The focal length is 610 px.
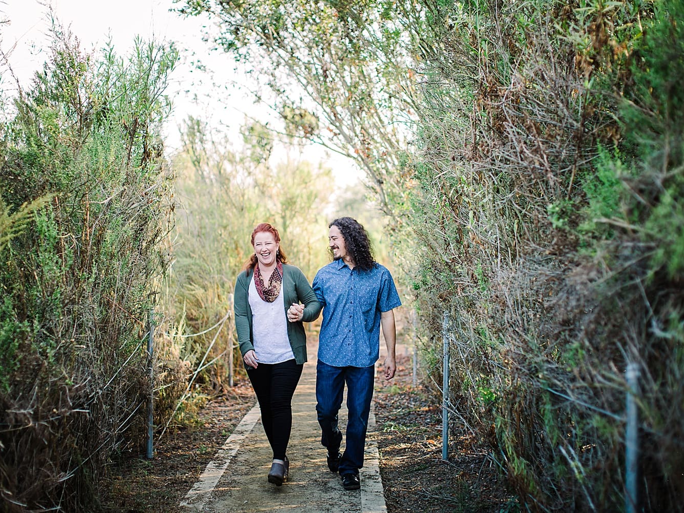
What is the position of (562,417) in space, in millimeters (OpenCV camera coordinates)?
(1114, 813, 3107)

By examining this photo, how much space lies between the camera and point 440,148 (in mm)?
4557

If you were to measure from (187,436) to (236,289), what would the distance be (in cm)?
200

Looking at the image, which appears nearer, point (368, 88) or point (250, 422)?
point (250, 422)

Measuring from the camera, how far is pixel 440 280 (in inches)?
212

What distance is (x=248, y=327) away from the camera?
14.7 ft

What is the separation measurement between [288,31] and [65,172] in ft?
17.6

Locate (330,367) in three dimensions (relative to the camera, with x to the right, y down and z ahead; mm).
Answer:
(-82, 801, 4421)

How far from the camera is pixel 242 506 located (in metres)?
3.96

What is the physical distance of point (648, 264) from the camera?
7.64 ft

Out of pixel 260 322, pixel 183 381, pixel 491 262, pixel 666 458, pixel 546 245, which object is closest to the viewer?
pixel 666 458

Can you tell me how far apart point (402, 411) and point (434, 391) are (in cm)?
67

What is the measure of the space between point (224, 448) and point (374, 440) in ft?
4.60

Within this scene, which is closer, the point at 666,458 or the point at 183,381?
the point at 666,458

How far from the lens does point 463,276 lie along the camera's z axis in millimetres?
4246

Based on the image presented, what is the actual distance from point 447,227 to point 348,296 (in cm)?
96

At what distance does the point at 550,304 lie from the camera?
2.91 m

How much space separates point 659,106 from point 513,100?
1046mm

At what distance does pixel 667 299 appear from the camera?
233 cm

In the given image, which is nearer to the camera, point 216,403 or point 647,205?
point 647,205

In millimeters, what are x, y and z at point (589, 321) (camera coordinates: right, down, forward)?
(1023, 269, 2546)

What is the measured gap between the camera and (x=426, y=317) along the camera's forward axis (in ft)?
21.1

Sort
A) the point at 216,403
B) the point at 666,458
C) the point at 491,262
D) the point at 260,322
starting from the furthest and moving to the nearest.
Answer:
the point at 216,403, the point at 260,322, the point at 491,262, the point at 666,458
